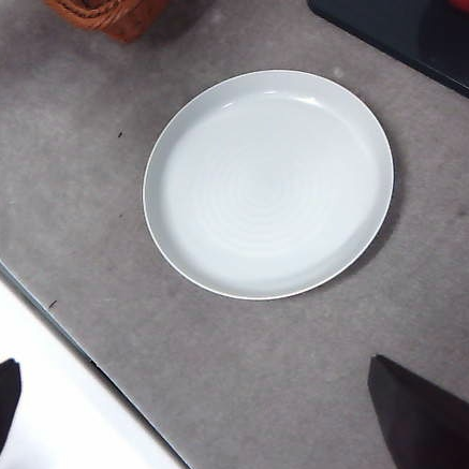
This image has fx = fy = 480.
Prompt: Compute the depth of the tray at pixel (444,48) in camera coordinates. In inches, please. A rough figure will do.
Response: 14

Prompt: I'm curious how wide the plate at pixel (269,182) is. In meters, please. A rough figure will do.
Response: 0.19

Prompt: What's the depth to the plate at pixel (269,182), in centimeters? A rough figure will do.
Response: 37

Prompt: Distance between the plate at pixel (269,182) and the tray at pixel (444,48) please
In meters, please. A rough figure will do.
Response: 0.16

